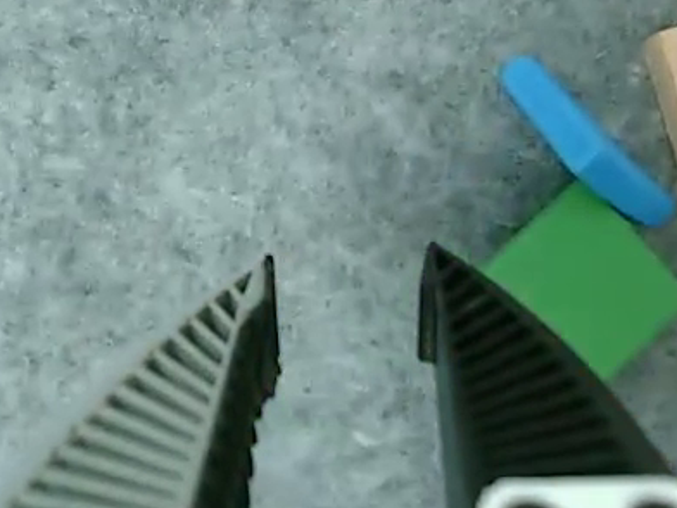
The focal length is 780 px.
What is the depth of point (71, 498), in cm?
8.2
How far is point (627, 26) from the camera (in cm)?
18.2
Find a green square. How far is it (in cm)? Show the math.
Position in the image: (577, 266)
Edge pixels: (530, 221), (649, 340)
Size in the image = √((649 − 530)² + (340 − 221)²) = 168 px
True size ≈ 3.6 cm
Depth = focal length × true size / size in the image = 780 × 3.6 / 168 = 16.7 cm
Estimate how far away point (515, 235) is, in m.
0.167
